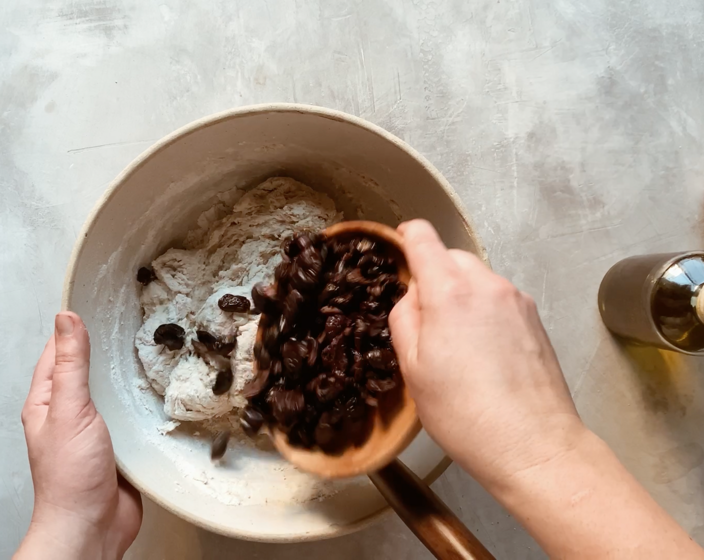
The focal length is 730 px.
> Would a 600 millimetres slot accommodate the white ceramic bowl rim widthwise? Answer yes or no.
Yes
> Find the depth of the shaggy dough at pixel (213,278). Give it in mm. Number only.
519
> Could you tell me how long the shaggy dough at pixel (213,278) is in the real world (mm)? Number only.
184
